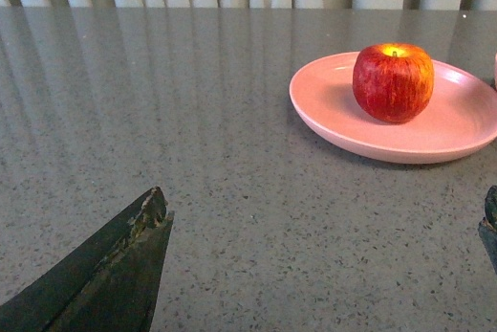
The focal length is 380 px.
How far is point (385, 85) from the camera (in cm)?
31.6
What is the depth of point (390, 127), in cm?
34.5
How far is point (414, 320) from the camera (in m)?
0.19
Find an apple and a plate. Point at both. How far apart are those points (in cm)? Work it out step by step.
Apple: at (393, 77), depth: about 31.2 cm
Plate: at (465, 115), depth: about 36.0 cm
Offset in the image plane: about 8.9 cm
Depth offset = 36.0 - 31.2 = 4.8 cm
Distance = sqrt(offset in the image plane^2 + depth offset^2) = sqrt(8.9^2 + 4.8^2) = 10.1 cm
